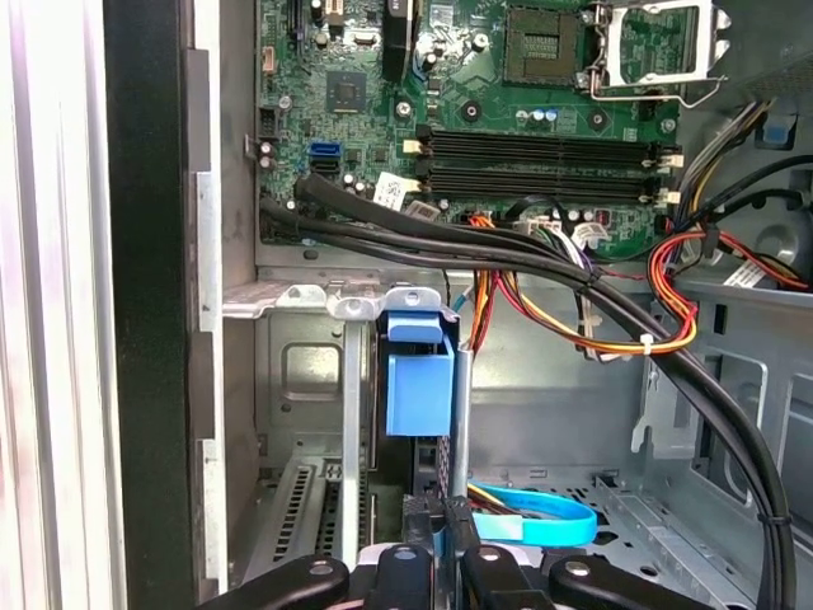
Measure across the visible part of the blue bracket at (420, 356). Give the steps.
True span: about 3.9 cm
Endpoints: (419, 435), (421, 313)
Apparent span = sqrt((421 - 419)^2 + (435 - 313)^2) = 122 px
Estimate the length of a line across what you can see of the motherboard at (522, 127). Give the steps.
True span: about 24.1 cm
Endpoints: (258, 125), (676, 129)
Apparent span = sqrt((676 - 258)^2 + (129 - 125)^2) = 418 px
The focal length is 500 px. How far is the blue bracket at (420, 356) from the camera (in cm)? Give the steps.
Distance = focal length * true span / apparent span = 500 * 3.9 / 122 = 16.0 cm
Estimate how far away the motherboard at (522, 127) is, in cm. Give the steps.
Distance = focal length * true span / apparent span = 500 * 24.1 / 418 = 28.8 cm
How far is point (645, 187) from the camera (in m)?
0.291
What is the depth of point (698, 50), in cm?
27.1
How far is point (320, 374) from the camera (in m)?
0.313
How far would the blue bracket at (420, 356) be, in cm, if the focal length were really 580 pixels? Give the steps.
Distance = focal length * true span / apparent span = 580 * 3.9 / 122 = 18.5 cm
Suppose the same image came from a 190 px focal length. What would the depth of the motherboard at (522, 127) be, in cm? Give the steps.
Distance = focal length * true span / apparent span = 190 * 24.1 / 418 = 11.0 cm
